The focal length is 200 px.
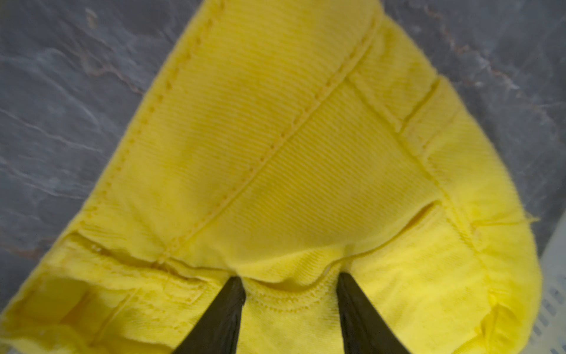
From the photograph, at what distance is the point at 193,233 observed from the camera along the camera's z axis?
80 millimetres

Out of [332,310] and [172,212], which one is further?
[332,310]

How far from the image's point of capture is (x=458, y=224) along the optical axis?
0.090m

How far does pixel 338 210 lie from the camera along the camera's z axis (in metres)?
0.078

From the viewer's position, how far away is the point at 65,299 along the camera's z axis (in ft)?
0.268

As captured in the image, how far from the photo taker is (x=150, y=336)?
10.1cm

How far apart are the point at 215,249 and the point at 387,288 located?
0.088 meters

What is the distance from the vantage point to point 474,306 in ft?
0.380

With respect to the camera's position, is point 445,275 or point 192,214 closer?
point 192,214

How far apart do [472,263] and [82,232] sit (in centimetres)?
17.7

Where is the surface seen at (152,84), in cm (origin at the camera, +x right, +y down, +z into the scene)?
(-4.3, -2.7, 6.4)

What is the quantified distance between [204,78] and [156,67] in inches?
0.61

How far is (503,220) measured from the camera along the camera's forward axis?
0.088 meters

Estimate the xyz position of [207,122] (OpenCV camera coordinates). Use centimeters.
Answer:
(-2.6, -1.6, 6.7)

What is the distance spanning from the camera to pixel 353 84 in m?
0.064

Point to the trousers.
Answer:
(276, 153)

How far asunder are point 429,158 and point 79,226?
0.135 metres

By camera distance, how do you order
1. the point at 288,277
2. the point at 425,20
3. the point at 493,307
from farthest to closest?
the point at 493,307 > the point at 288,277 > the point at 425,20
